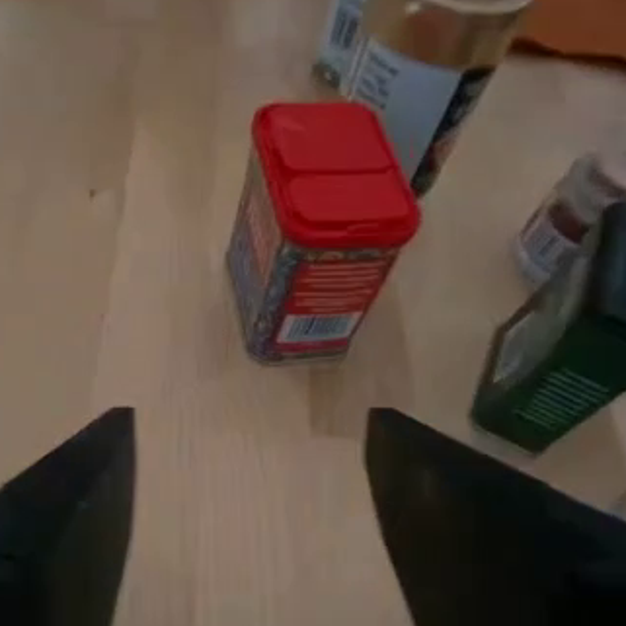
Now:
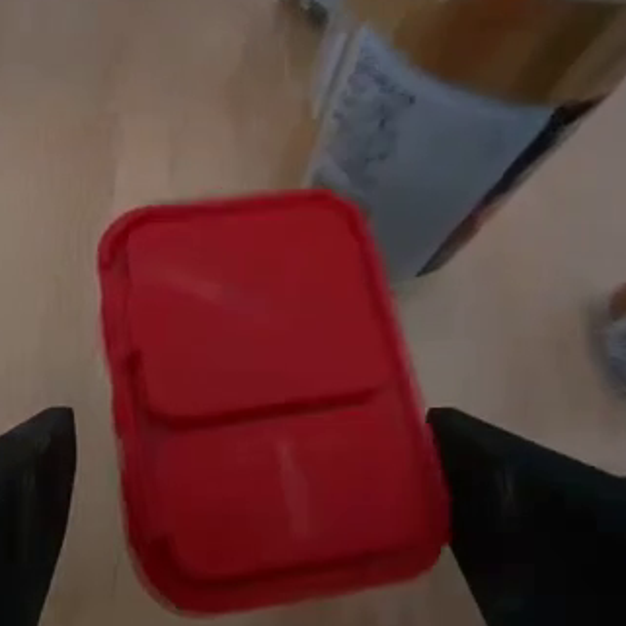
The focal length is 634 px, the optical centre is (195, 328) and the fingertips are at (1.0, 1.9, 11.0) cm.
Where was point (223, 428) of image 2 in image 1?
[316, 176]
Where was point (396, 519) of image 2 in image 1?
[395, 210]
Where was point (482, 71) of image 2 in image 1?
[431, 52]
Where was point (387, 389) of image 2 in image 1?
[389, 169]
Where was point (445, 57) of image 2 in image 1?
[412, 47]
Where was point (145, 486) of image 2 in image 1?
[284, 192]
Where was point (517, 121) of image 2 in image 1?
[451, 77]
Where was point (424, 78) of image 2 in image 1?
[402, 58]
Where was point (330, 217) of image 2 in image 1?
[360, 112]
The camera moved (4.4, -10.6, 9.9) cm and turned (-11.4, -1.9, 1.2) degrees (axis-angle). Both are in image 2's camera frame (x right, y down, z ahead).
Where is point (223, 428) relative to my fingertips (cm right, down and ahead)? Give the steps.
Match in image 1: (316, 176)
Lens distortion: small
With the camera's turn undone = (316, 176) rotated by (11.4, 1.9, -1.2) degrees = (343, 29)
Parallax in y = 29 - 428 = -399 px
Pixels from centre = 29 - 328 = -299 px
Depth = (focal length · move down - pixels from centre · move ahead) / parallax = (634 · (-10.6) - (-299) · 9.9) / (-399) = (-6720.4 - (-2960.1)) / (-399) = -3760.3 / (-399) = 9.4 cm
Right of the camera = (x - centre x) · depth / focal length = (223 - 195) · 9.4 / 634 = 0.4 cm
Down from the camera = (y - centre y) · depth / focal length = (428 - 328) · 9.4 / 634 = 1.5 cm
Offset = (right, down, depth) - fingertips = (0.4, 1.5, 9.4) - (1.0, 1.9, 11.0) = (-0.6, -0.4, -1.6) cm
Would closing now pinch that exact spot? yes
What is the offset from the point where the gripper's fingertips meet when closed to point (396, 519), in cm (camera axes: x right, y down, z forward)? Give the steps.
Match in image 1: (395, 210)
Lens distortion: small
With the camera's turn undone = (395, 210) rotated by (11.4, 1.9, -1.2) degrees = (427, 65)
Parallax in y = 65 - 519 = -454 px
Pixels from centre = 65 - 328 = -263 px
Depth = (focal length · move down - pixels from centre · move ahead) / parallax = (634 · (-10.6) - (-263) · 9.9) / (-454) = (-6720.4 - (-2603.7)) / (-454) = -4116.7 / (-454) = 9.1 cm
Right of the camera = (x - centre x) · depth / focal length = (396 - 195) · 9.1 / 634 = 2.9 cm
Down from the camera = (y - centre y) · depth / focal length = (519 - 328) · 9.1 / 634 = 2.7 cm
Offset = (right, down, depth) - fingertips = (2.9, 2.7, 9.1) - (1.0, 1.9, 11.0) = (1.9, 0.8, -1.9) cm
Would closing now pinch that exact spot? yes
